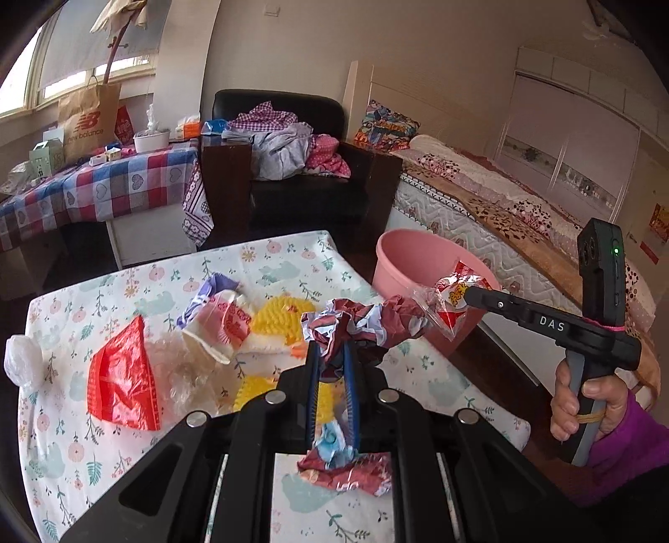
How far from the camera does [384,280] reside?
0.366 meters

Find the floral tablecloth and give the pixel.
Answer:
(63, 417)

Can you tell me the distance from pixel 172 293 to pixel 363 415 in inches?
11.93

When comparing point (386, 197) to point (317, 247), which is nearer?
point (317, 247)

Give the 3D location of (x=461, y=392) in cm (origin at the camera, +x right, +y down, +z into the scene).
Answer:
(14.0, 11.8, 23.7)

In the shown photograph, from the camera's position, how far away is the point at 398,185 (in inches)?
48.34

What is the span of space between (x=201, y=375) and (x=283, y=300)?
0.117 meters

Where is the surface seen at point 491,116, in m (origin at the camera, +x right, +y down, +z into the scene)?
(1.773, -1.864, 2.005)

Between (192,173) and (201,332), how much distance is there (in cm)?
81.0

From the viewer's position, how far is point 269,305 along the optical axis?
0.812ft

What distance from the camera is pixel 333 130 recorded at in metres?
1.387

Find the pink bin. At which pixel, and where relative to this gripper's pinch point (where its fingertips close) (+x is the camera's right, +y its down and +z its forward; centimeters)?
[402, 259], offset (13.7, -8.3, 36.4)

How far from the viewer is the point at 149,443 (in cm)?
14.4

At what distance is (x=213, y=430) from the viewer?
0.202 ft

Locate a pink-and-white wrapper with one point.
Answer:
[228, 321]

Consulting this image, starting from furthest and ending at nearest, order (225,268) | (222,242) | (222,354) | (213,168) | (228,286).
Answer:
(222,242), (213,168), (225,268), (228,286), (222,354)

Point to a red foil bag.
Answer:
[121, 384]

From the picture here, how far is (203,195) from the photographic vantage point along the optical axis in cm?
79.3

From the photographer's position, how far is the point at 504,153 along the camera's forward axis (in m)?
2.378

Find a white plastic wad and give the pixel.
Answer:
(23, 361)

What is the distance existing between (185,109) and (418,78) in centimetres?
164.8

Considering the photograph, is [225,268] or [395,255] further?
[395,255]

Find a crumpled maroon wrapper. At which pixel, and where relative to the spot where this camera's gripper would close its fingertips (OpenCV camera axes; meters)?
[360, 323], offset (0.015, -0.014, 0.003)
